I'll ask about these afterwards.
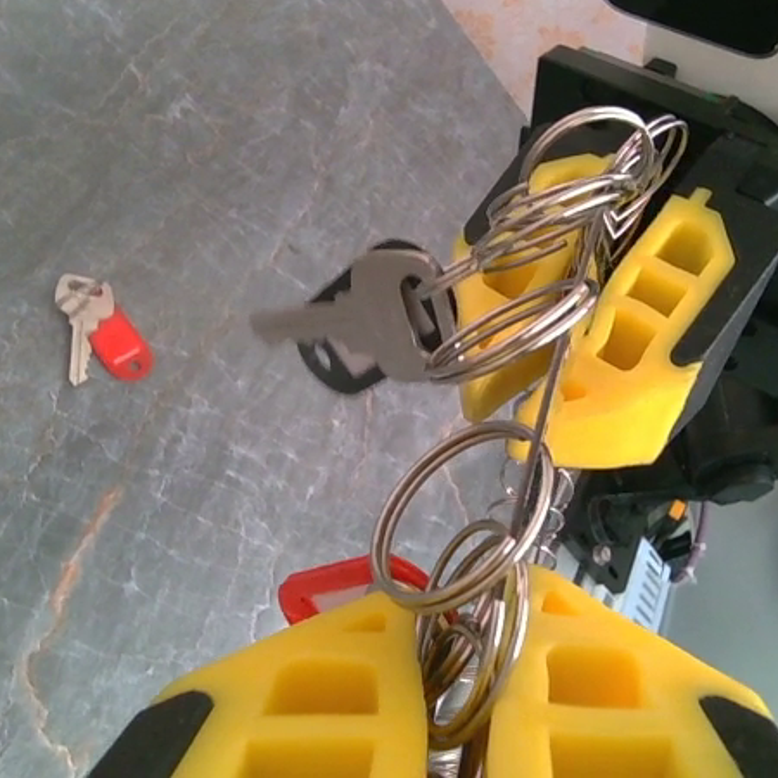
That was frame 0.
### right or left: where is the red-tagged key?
Left

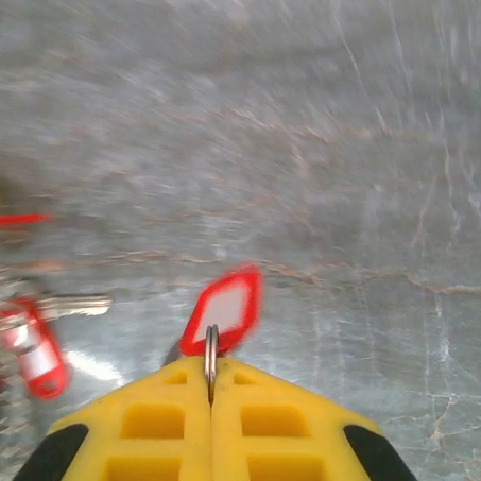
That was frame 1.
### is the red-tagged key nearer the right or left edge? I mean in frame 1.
Left

